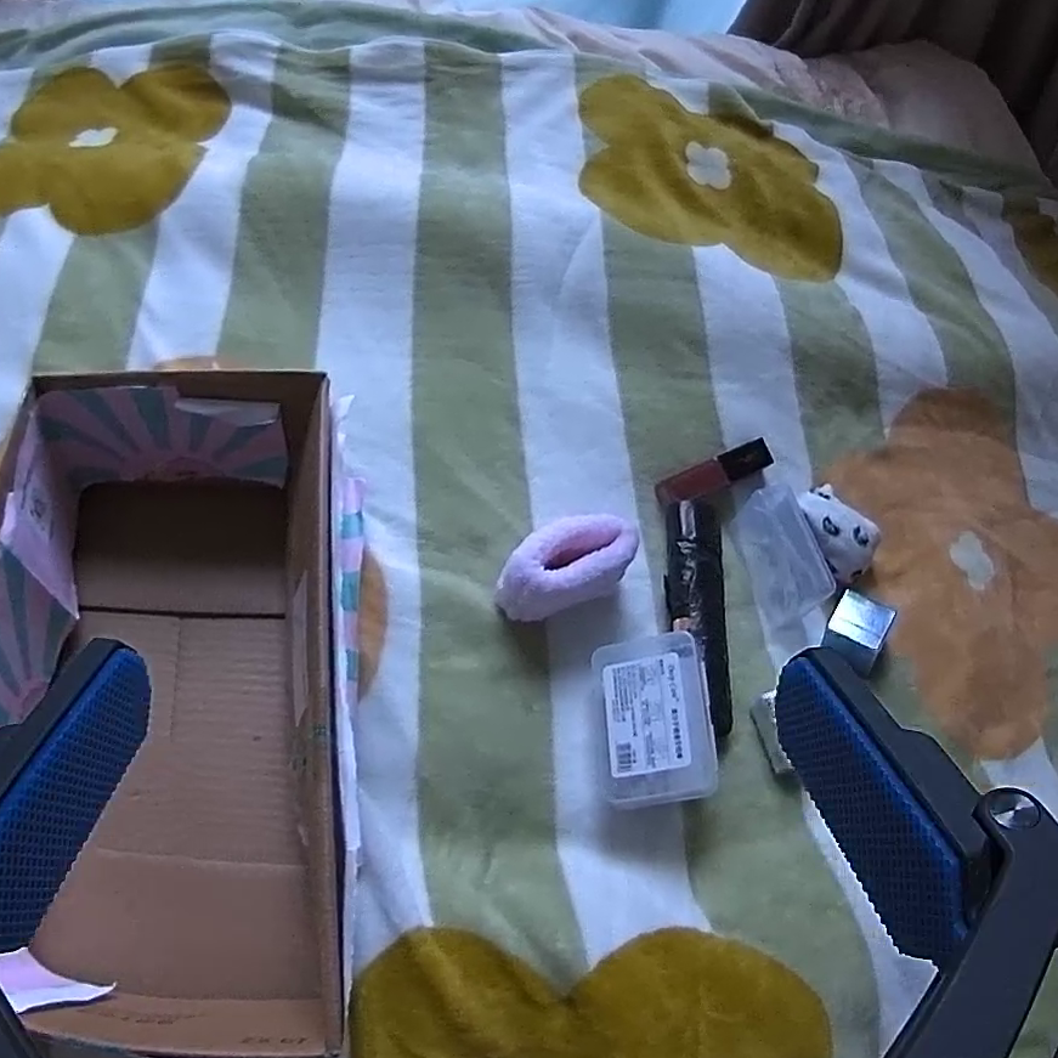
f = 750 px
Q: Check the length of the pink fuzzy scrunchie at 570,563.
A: Roughly 8.5 cm
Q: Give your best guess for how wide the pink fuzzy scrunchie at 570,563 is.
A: Roughly 4.6 cm
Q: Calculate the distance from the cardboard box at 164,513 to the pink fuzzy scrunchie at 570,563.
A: Roughly 23.7 cm
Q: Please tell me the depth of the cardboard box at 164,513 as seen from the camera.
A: Roughly 41.9 cm
